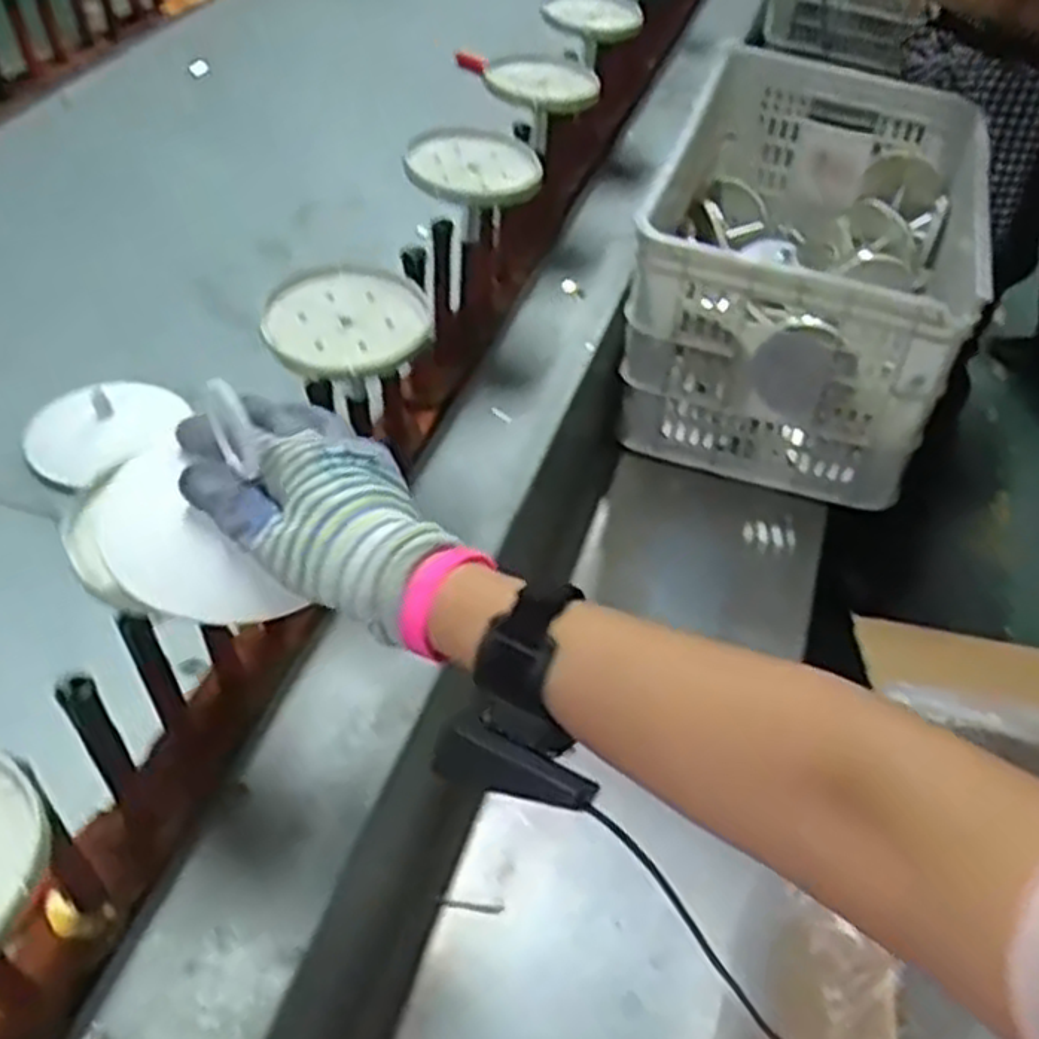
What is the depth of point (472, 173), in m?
0.818
